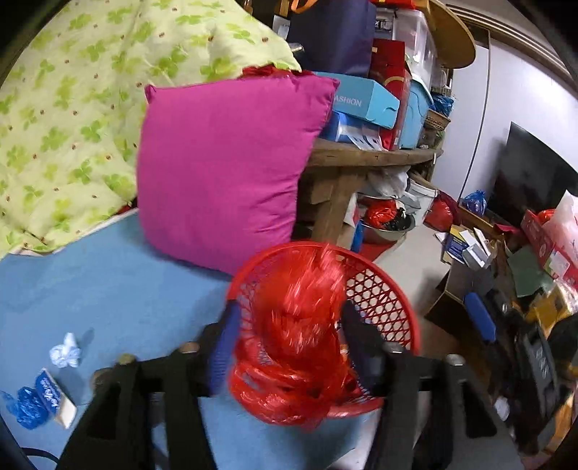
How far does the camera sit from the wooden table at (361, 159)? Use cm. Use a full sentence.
The wooden table at (361, 159) sits 49.5 centimeters from the camera.
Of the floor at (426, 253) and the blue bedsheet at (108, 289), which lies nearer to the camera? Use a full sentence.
Of the two, the floor at (426, 253) and the blue bedsheet at (108, 289), the one nearest the camera is the blue bedsheet.
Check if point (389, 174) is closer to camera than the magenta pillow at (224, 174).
No
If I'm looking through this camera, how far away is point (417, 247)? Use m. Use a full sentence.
Along the camera's viewing axis, point (417, 247) is 1.378 meters out.
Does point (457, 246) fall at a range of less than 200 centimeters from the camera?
Yes
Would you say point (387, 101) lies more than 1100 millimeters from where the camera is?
No
